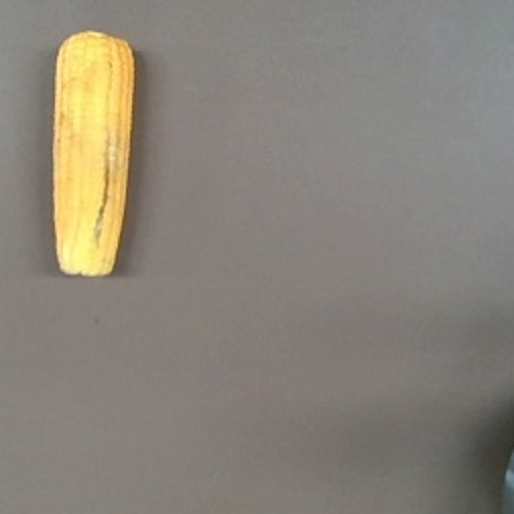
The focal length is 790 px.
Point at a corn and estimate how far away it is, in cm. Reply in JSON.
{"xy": [90, 157], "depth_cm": 49.5}
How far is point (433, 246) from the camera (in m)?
0.555
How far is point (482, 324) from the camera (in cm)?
56.5
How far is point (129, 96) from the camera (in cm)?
50.1
